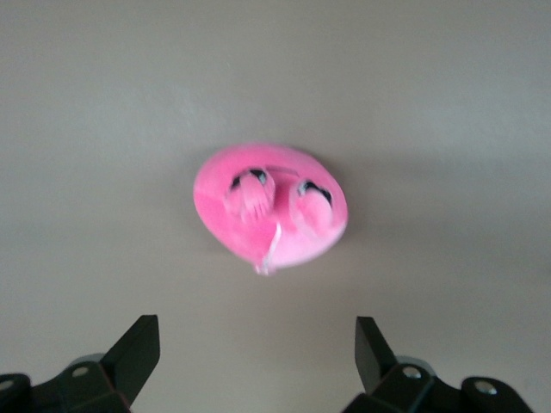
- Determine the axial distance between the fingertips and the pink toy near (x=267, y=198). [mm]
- 154mm
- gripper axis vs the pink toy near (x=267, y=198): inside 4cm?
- no
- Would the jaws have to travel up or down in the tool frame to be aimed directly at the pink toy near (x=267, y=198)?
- up
